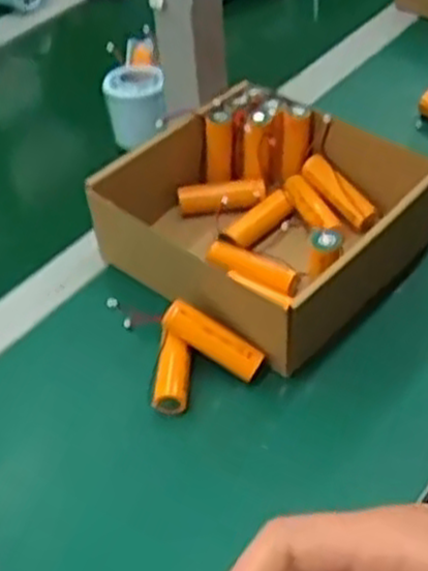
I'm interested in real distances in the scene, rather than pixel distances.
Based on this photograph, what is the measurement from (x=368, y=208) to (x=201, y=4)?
0.647 feet

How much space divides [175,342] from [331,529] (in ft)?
0.850

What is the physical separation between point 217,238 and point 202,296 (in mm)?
79

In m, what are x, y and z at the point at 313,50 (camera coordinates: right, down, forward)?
(0.127, -0.294, 1.033)

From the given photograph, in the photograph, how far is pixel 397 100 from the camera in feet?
2.503

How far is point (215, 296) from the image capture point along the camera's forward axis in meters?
0.540

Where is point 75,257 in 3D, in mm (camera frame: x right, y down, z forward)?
(-108, -21, 639)

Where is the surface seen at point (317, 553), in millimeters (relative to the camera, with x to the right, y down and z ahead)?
(39, 101, 296)

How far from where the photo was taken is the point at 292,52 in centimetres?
103.3

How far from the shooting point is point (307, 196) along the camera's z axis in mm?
652

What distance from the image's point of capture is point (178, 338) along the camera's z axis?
0.541 metres

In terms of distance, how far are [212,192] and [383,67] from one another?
0.806ft

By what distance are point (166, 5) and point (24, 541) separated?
395 mm

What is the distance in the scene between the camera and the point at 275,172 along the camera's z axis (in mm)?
683

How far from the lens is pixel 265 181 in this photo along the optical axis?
668 mm

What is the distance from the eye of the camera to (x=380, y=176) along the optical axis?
633mm

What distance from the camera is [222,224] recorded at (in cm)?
66.3
